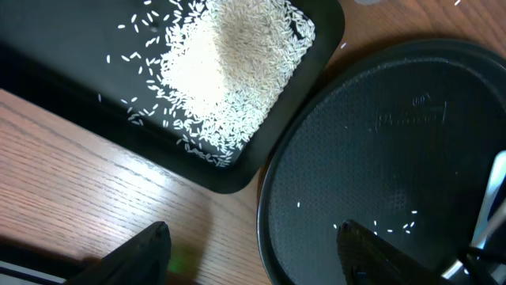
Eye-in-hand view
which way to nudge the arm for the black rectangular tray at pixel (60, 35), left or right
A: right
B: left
B

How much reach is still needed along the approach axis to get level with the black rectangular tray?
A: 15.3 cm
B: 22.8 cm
A

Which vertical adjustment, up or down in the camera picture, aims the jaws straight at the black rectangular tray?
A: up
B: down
A

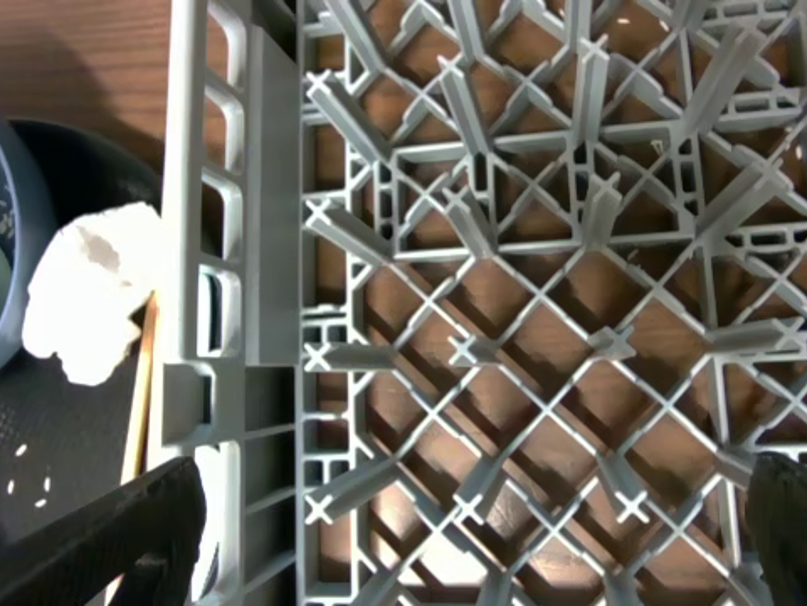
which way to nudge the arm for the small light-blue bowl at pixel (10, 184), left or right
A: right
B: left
B

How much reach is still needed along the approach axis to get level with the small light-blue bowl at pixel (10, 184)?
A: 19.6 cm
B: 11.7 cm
A

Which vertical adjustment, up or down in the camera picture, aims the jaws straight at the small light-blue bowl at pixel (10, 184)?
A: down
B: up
B

